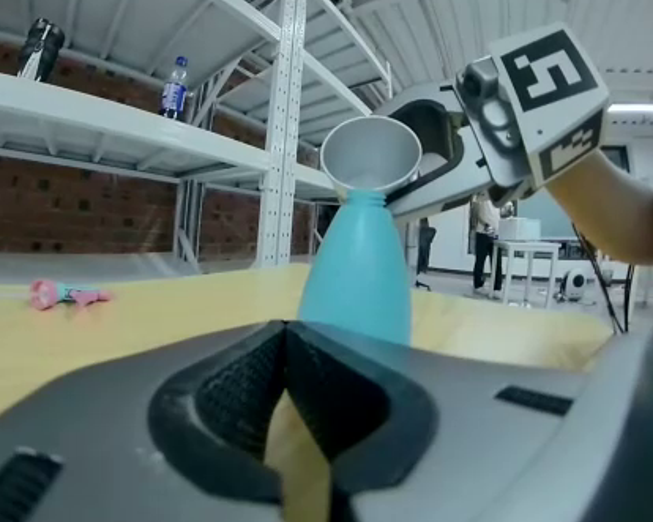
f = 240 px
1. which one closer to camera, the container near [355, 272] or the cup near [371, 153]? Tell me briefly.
The container is closer to the camera.
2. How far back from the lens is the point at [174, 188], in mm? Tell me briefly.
About 924 mm from the camera.
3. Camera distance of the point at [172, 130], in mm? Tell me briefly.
It's about 342 mm away.
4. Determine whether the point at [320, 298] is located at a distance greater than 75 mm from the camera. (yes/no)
Yes.
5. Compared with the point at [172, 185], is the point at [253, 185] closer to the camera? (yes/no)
No.
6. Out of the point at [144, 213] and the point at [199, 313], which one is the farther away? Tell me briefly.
Probably the point at [144, 213].
